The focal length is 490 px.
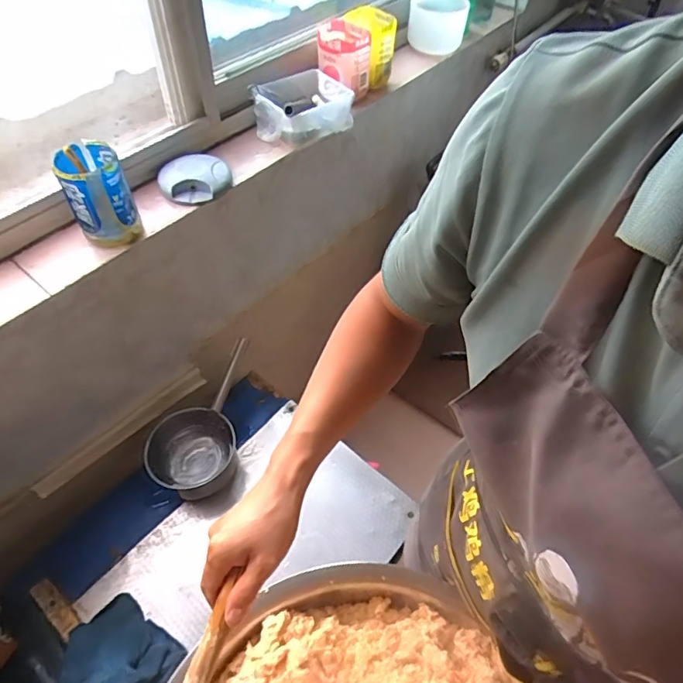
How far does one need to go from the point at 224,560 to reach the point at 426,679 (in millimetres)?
244

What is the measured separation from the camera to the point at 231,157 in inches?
35.47

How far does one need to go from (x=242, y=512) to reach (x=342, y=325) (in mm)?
206

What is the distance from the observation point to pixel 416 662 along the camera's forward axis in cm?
50.9

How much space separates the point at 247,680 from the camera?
52.1 centimetres

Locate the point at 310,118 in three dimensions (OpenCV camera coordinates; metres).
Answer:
(-0.057, -0.408, 0.900)

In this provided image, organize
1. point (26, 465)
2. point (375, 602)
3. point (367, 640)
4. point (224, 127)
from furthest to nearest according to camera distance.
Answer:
point (224, 127) > point (26, 465) > point (375, 602) > point (367, 640)

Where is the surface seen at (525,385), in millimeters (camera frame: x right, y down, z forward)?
(106, 25, 284)

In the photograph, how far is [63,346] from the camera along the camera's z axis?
74.0 centimetres

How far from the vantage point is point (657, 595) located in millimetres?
226

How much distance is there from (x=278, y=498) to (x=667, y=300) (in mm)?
367

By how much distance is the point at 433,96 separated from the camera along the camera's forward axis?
121.6 cm

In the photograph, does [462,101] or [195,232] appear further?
[462,101]

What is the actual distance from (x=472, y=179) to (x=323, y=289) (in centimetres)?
100.4

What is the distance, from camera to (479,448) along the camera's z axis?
0.343 m

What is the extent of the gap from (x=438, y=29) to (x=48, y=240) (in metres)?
0.977

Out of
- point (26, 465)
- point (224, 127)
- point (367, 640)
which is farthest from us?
point (224, 127)

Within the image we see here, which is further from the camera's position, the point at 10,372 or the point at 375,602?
the point at 10,372

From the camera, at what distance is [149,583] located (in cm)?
86.7

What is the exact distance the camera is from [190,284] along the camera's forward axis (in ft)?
2.937

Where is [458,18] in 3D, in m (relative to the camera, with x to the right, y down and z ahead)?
(0.271, -0.746, 1.133)

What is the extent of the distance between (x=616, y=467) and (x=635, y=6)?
6.919 ft

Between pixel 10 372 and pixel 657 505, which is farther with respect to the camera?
pixel 10 372
